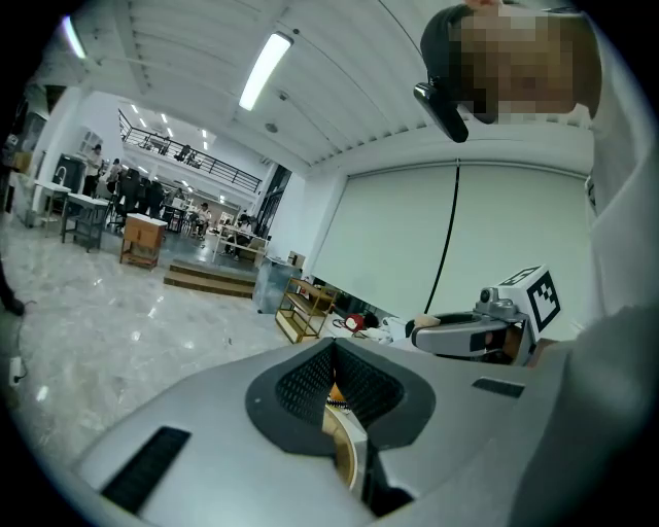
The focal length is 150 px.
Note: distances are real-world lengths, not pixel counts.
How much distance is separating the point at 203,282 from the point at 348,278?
2.192m

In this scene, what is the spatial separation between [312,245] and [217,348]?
6.073 feet

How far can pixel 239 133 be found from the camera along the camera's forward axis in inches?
81.96

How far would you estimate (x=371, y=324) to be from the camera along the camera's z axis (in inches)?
75.38

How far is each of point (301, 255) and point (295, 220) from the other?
0.950 m

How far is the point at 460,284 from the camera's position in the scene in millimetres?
1118

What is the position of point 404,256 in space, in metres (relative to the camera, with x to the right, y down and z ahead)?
(0.794, -0.058, 1.573)

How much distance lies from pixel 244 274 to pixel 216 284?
642 millimetres

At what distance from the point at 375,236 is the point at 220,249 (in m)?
3.929

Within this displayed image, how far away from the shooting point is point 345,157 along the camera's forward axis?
7.430 feet

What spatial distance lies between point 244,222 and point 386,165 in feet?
10.945

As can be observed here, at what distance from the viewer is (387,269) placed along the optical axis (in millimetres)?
1680

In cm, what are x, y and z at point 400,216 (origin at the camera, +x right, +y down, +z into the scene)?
(82.2, -53.3, 169.7)

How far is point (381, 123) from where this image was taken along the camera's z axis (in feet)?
4.938

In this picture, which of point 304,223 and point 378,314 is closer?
point 378,314

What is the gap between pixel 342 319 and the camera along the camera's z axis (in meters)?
1.949

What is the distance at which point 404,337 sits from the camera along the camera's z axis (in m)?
1.162

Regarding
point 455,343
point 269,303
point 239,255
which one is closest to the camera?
point 455,343

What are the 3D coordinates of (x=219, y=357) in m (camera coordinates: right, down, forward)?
(-0.925, 0.808, 1.036)

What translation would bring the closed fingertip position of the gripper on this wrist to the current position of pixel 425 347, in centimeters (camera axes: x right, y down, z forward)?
(9.4, 3.7, 2.8)

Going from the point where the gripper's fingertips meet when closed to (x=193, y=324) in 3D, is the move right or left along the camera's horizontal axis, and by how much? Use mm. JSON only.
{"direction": "left", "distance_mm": 1394}

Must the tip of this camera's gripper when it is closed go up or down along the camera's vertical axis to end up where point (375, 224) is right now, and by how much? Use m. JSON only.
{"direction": "up", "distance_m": 0.531}

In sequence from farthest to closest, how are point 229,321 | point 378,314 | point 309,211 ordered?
point 309,211
point 378,314
point 229,321

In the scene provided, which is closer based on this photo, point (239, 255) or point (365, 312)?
point (365, 312)

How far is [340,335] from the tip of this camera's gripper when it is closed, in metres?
1.730

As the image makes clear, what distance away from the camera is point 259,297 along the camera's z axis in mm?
2172
